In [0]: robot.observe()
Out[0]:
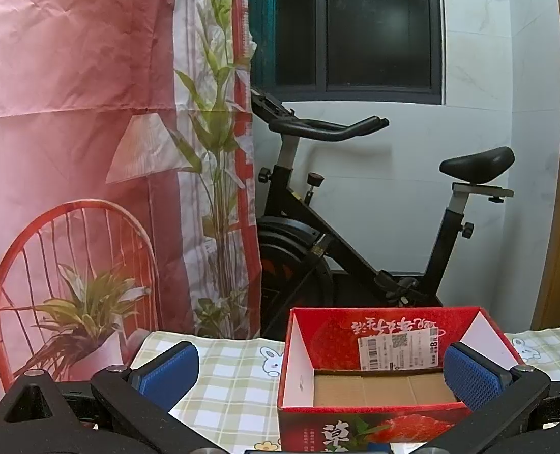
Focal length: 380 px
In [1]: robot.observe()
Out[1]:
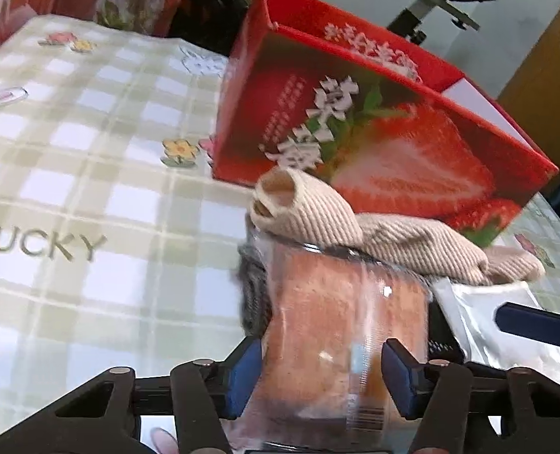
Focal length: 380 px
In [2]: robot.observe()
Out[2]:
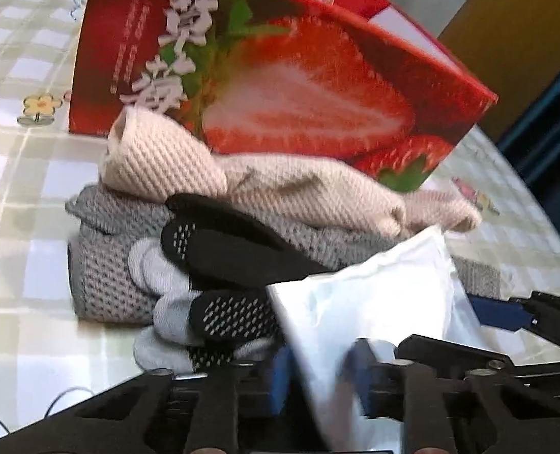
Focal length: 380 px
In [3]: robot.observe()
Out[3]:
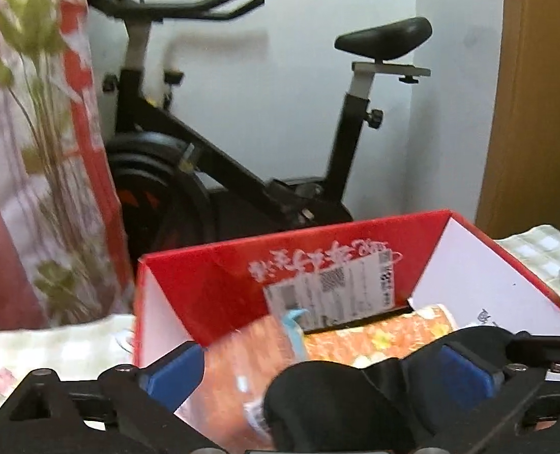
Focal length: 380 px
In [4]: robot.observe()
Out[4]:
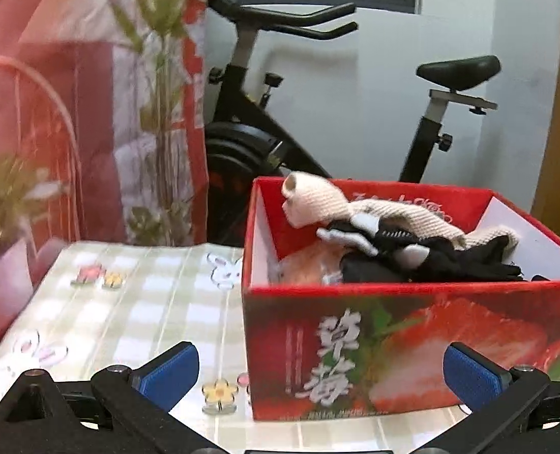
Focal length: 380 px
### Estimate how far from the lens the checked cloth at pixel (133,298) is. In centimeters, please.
43.0

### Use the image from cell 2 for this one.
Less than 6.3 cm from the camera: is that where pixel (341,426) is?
no

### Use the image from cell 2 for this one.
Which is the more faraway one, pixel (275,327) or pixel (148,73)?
pixel (148,73)

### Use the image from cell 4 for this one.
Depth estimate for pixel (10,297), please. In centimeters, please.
41.9

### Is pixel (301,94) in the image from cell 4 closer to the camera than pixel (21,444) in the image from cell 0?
no

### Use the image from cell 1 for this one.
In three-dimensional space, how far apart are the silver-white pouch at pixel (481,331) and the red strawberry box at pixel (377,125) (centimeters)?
16.6

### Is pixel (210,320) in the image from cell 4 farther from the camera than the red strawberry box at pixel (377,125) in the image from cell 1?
yes

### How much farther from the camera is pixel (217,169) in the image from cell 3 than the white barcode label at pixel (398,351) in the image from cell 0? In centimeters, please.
44.0

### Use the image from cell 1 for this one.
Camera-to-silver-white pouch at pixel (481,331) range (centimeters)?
22.3

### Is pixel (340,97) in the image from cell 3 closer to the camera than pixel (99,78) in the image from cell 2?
no

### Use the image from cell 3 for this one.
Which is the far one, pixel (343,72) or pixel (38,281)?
pixel (343,72)

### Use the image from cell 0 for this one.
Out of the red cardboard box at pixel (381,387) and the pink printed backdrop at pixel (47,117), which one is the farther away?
red cardboard box

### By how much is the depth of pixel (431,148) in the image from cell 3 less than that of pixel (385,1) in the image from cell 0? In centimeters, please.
30.7

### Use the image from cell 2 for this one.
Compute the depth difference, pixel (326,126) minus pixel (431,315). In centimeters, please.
8.6

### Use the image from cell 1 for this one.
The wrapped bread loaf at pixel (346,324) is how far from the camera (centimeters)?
15.9

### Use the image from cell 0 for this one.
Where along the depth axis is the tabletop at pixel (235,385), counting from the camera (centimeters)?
58.6

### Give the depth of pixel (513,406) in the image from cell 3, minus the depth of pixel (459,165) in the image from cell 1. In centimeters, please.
-23.2

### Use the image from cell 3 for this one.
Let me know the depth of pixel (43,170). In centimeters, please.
61.4

